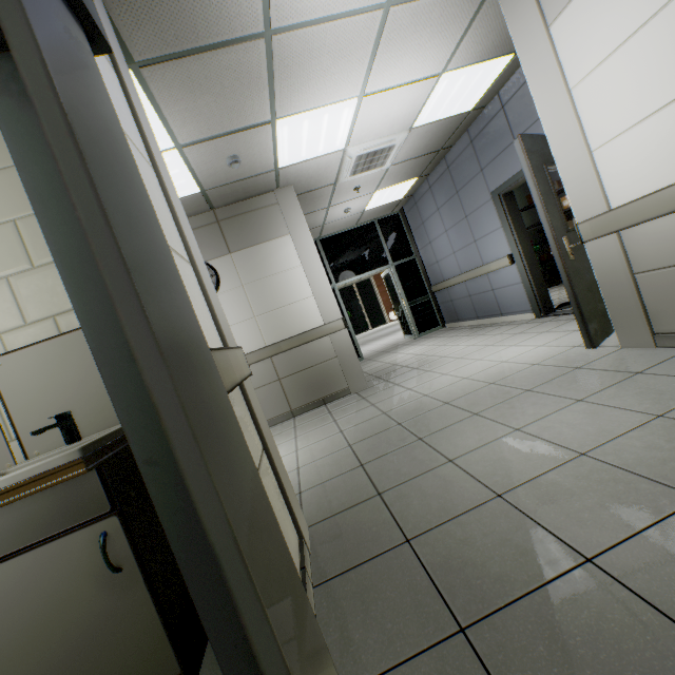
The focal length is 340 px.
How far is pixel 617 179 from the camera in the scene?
2.51 meters

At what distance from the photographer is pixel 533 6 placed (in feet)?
8.51

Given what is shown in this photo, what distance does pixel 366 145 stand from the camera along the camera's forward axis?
4.70 meters

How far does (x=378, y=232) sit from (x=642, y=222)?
6.71 m

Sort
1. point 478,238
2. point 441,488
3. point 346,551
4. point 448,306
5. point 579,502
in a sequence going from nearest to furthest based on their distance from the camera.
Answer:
1. point 579,502
2. point 346,551
3. point 441,488
4. point 478,238
5. point 448,306

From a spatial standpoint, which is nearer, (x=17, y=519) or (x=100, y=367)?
(x=100, y=367)

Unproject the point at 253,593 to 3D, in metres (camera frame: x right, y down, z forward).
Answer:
(-0.17, 0.51, 0.67)

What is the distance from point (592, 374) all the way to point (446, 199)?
5.12m

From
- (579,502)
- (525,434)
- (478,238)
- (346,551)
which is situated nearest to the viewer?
(579,502)

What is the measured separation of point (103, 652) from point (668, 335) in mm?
3747

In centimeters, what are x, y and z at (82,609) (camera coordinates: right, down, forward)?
(-86, 92, 114)

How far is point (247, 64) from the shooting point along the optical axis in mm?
2732

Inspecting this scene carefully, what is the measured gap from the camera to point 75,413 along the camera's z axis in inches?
65.1

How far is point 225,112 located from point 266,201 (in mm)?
1929

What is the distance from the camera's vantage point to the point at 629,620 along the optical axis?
945mm

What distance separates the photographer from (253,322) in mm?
5016

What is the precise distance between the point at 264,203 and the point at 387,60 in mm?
2485

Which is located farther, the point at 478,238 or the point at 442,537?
the point at 478,238

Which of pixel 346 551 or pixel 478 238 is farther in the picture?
pixel 478 238

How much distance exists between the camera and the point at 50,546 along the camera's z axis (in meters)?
1.13

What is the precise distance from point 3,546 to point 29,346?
920 millimetres

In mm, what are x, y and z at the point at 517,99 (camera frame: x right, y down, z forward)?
(2375, -3141, 4457)

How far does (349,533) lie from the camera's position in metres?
1.81
